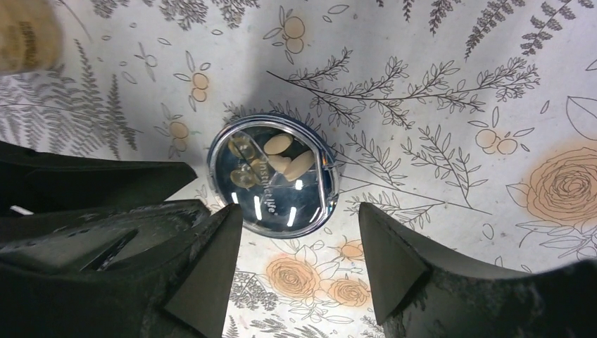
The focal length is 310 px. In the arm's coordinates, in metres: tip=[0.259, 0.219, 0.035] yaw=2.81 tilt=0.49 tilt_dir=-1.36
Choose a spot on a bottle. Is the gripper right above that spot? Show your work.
Bottle: at (29, 24)
Spot straight below the gripper: (308, 192)
Offset right in the picture ≈ -0.155 m
Offset up in the picture ≈ 0.083 m
Picture right, in the arm's axes = (cos(yaw), sin(yaw)) = (cos(2.81), sin(2.81)) = (-0.946, 0.326)
Picture up, in the arm's axes = (-sin(yaw), cos(yaw)) = (-0.326, -0.946)
Move = offset right × picture right + offset up × picture up = -0.155 × (-0.946, 0.326) + 0.083 × (-0.326, -0.946) = (0.120, -0.129) m
New position = tip + move = (0.259, 0.219) + (0.120, -0.129) = (0.379, 0.090) m
Length of the move = √(0.120² + (-0.129)²) = 0.176 m
Lined up (within 0.02 m)? 0.176 ≥ 0.02, so no
